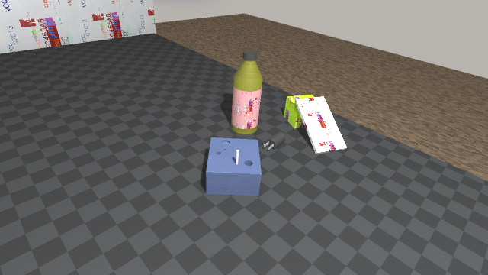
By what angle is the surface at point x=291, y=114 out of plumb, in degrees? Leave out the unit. 0
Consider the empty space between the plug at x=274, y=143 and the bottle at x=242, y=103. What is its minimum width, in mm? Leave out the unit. 53
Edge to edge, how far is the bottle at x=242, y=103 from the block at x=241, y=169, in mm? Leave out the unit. 96
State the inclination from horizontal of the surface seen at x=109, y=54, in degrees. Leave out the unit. 0
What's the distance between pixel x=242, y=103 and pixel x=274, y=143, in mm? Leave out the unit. 113
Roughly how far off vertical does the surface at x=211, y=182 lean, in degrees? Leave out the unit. 0
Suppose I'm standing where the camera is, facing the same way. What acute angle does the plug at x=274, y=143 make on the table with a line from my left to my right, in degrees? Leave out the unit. 51
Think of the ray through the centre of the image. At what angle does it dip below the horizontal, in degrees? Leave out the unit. 34
